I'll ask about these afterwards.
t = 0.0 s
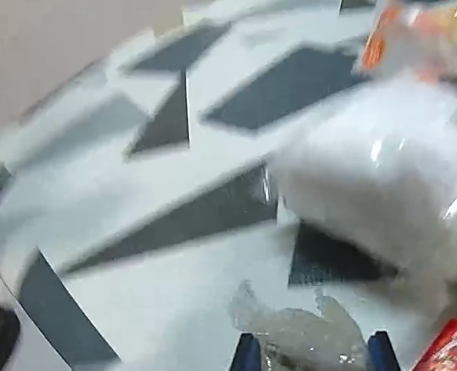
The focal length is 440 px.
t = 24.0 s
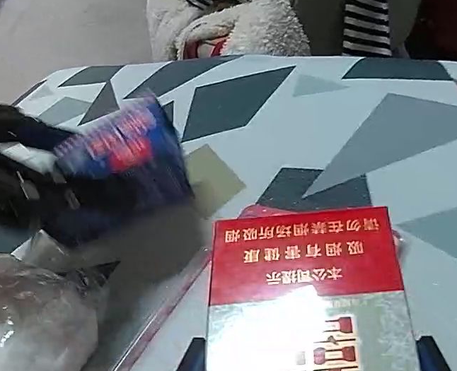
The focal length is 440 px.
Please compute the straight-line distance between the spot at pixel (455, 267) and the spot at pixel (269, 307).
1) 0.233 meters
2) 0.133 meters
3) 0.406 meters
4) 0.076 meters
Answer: 2) 0.133 meters
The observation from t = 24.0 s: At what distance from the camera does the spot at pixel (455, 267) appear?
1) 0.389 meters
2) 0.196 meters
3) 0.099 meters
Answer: 2) 0.196 meters
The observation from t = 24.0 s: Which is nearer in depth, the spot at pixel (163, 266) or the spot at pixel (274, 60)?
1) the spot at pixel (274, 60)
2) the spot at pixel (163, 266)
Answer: 2) the spot at pixel (163, 266)
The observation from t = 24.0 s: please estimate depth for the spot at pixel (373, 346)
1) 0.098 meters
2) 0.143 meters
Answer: 1) 0.098 meters
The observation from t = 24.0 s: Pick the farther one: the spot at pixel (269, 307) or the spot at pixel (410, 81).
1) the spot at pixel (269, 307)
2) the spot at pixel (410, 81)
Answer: 2) the spot at pixel (410, 81)
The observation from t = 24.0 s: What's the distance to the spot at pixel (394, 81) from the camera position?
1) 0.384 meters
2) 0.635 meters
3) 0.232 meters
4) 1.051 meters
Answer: 1) 0.384 meters
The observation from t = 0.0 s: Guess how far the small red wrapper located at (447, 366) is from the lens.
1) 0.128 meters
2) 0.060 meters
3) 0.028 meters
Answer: 1) 0.128 meters
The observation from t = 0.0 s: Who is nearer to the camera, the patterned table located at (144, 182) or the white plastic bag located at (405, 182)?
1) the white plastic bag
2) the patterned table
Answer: 1) the white plastic bag
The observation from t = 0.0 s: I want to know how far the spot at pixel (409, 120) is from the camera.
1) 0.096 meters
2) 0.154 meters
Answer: 2) 0.154 meters
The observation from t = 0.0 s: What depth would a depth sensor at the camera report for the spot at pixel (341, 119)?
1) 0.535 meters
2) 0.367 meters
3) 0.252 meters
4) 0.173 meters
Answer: 4) 0.173 meters
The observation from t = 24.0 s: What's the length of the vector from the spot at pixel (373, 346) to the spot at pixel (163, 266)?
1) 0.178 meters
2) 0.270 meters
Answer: 1) 0.178 meters
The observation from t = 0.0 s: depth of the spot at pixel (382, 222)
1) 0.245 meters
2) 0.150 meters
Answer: 2) 0.150 meters
